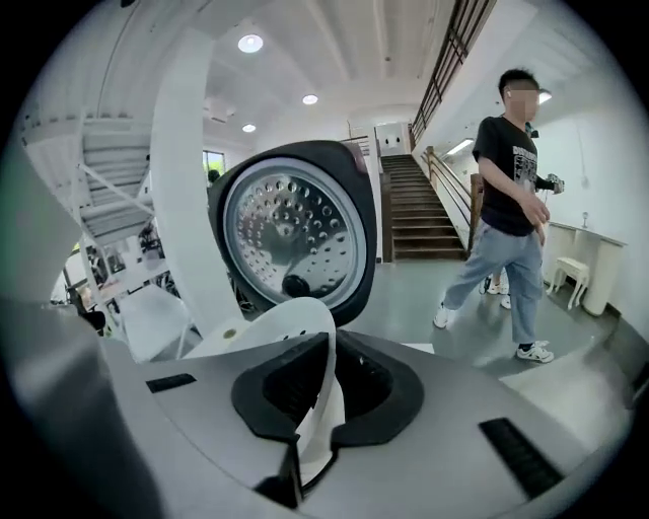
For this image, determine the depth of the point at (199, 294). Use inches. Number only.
25.3
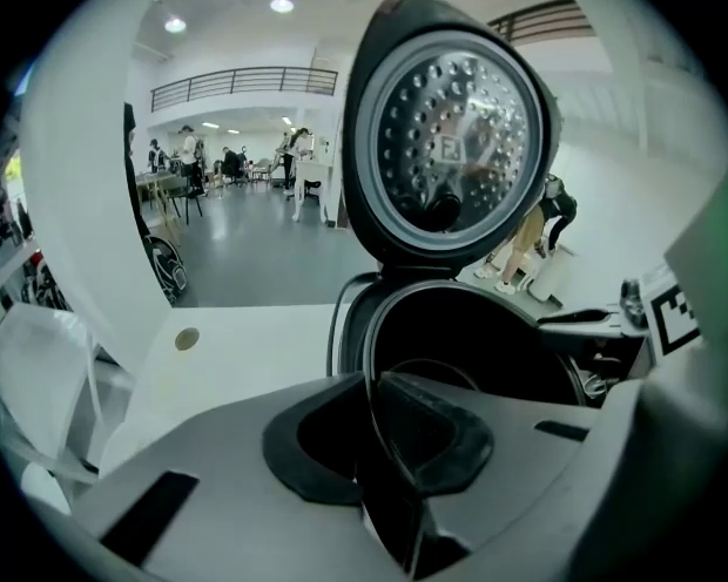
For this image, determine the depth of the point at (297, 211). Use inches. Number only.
84.1
